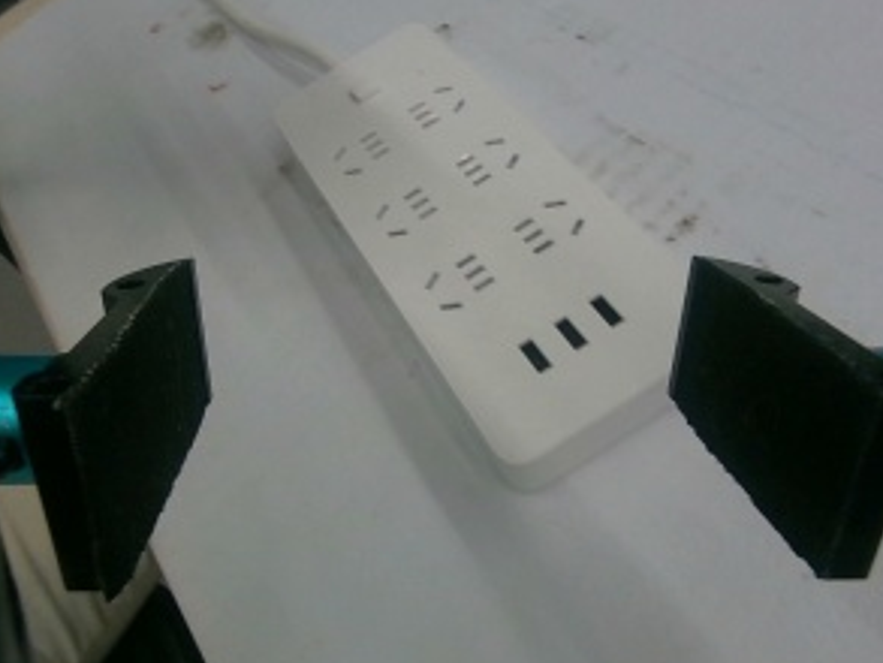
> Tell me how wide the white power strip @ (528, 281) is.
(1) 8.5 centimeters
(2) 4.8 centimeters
1
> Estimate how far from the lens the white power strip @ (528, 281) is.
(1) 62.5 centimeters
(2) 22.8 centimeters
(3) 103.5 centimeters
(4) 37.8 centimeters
2
